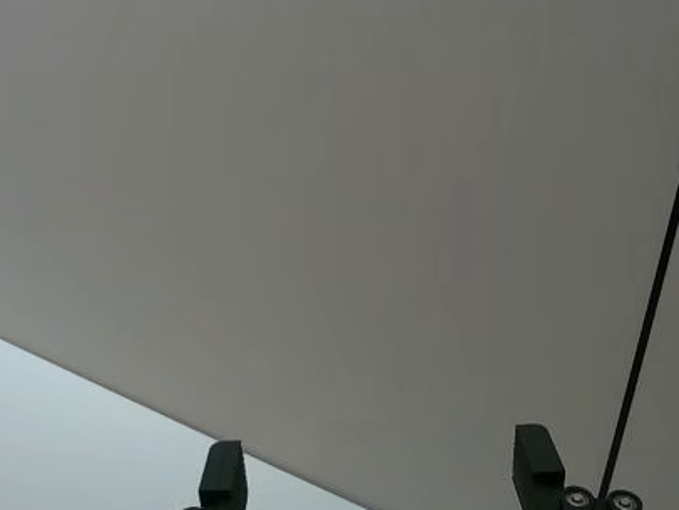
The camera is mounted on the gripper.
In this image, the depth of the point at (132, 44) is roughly 44.4 centimeters.
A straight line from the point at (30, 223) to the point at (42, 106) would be 10.3 centimeters long.
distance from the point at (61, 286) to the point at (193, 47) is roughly 25.1 centimeters
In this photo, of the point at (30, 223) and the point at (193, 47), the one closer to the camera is the point at (193, 47).
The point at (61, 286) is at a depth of 55.5 centimeters.
